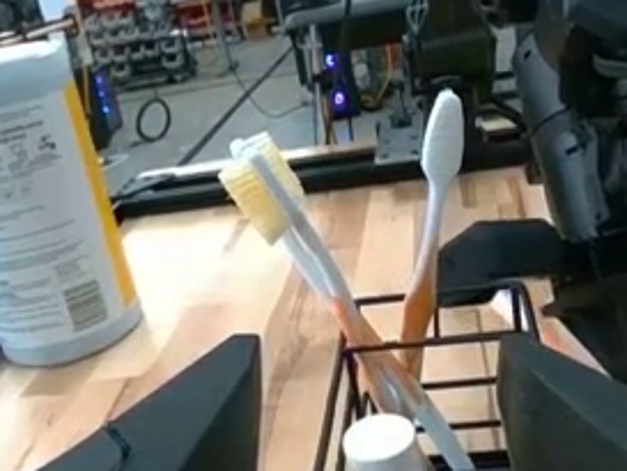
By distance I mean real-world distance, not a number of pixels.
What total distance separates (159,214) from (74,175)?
0.263 meters

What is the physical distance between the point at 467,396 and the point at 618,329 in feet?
0.374

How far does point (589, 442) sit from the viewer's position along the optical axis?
3.05 inches

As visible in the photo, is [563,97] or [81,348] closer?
[563,97]

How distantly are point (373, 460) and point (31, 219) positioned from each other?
0.327 m

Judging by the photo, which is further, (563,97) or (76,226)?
(76,226)

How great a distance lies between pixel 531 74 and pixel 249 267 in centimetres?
31.6

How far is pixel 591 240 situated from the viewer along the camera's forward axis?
1.029ft

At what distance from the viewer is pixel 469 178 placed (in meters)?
0.697

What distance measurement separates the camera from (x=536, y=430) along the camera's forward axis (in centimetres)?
9.1

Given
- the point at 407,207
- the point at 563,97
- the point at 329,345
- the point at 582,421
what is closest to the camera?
the point at 582,421

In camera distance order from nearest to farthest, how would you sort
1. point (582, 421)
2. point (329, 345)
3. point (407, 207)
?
point (582, 421) → point (329, 345) → point (407, 207)

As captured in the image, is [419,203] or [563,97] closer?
[563,97]

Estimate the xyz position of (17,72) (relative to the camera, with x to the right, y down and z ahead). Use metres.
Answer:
(-0.180, -0.099, 0.449)

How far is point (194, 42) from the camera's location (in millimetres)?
4496

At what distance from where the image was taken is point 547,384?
0.288ft

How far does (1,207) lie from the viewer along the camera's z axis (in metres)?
0.469

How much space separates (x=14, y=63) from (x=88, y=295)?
16.0 cm

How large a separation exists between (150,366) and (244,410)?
424mm

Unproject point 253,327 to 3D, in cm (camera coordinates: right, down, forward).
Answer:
(-4.1, 6.3, 51.6)

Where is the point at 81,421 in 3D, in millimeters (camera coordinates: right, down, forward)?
(-142, 113, 452)

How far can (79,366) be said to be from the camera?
20.27 inches

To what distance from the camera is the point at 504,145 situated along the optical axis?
70.6cm
